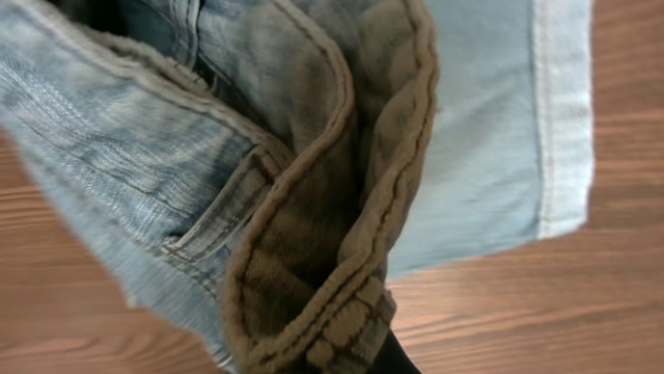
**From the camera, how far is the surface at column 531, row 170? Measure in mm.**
254

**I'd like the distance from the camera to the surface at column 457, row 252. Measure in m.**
0.281

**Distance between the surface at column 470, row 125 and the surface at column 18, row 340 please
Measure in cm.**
48.1

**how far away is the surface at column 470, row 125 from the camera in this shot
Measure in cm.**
24.6

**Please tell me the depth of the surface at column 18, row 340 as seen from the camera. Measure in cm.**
34.4

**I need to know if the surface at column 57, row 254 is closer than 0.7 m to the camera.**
Yes

